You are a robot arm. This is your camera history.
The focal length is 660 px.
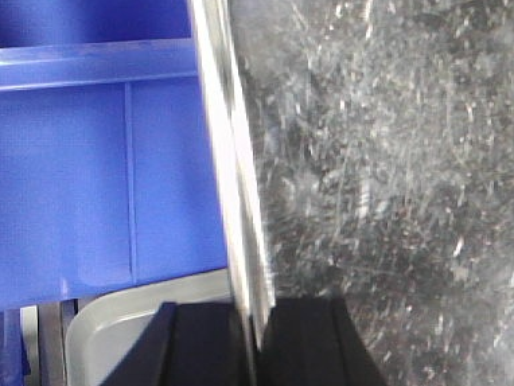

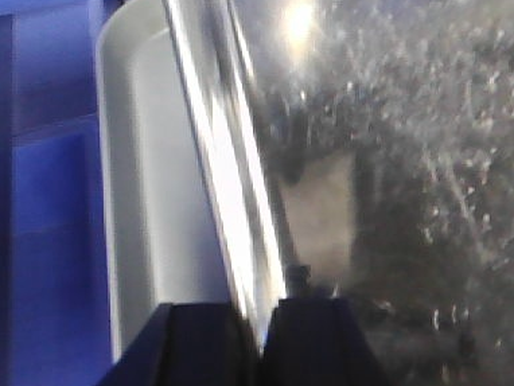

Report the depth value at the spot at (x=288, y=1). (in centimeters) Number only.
19.1
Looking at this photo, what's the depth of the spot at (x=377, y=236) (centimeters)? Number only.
16.8
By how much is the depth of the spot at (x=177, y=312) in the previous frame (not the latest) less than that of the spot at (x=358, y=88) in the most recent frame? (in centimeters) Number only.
7.5
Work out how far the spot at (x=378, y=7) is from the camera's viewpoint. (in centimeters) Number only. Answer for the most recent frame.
19.6
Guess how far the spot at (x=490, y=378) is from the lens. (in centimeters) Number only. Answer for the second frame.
15.4
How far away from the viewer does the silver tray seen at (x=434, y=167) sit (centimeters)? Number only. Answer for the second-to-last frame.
16.3
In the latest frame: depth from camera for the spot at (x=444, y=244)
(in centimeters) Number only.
16.8
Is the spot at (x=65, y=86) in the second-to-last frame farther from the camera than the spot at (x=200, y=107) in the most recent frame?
Yes
